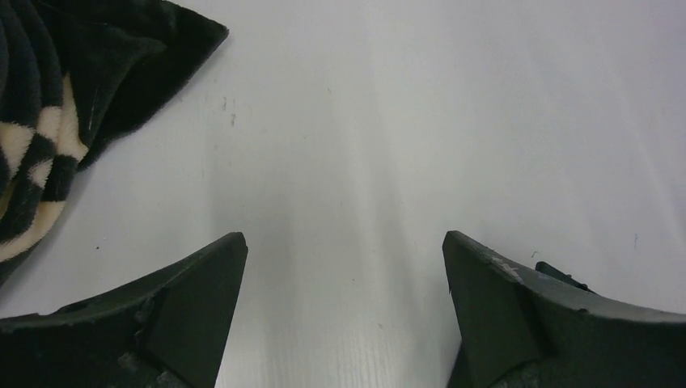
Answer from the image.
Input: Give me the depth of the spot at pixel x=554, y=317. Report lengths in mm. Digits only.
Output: 70
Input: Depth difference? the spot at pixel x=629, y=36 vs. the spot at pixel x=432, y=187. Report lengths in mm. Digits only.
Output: 152
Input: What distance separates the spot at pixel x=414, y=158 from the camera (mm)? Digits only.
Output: 319
